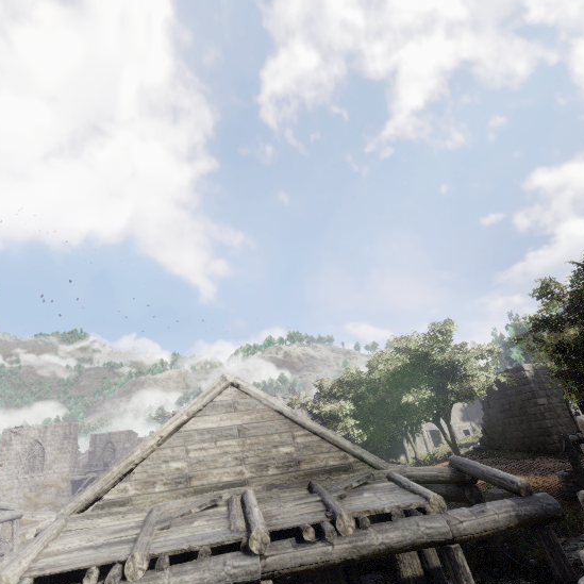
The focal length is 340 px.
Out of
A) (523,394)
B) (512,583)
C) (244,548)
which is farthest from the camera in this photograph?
(523,394)

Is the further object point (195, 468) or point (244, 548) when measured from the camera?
point (195, 468)

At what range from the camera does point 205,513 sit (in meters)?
7.85

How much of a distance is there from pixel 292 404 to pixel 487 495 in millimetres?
12303

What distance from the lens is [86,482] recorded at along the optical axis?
31.7m

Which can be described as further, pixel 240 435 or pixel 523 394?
pixel 523 394

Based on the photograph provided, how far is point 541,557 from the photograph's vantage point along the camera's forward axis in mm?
9009

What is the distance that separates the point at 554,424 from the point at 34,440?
4209 centimetres

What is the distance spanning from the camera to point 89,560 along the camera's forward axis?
243 inches

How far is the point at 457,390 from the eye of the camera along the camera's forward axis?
63.7 feet

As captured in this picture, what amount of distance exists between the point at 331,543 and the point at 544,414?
19717 millimetres

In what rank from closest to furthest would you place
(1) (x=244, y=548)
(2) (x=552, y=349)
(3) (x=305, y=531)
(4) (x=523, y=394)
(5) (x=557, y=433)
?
(1) (x=244, y=548), (3) (x=305, y=531), (2) (x=552, y=349), (5) (x=557, y=433), (4) (x=523, y=394)

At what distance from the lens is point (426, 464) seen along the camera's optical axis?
24963mm

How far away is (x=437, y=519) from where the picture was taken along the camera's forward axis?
748cm

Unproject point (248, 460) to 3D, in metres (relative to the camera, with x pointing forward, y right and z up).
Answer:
(9.34, -1.23, -4.74)

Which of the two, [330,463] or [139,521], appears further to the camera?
[330,463]

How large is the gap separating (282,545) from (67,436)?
34.9m

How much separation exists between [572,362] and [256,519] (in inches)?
412

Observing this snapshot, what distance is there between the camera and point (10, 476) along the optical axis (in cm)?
2980

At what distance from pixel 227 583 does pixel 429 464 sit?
23169 mm

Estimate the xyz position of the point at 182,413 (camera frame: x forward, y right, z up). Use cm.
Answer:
(946, -312, -349)

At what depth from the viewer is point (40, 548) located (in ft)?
21.7

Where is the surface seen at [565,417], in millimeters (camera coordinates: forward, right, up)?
(20713, 16301, -7648)
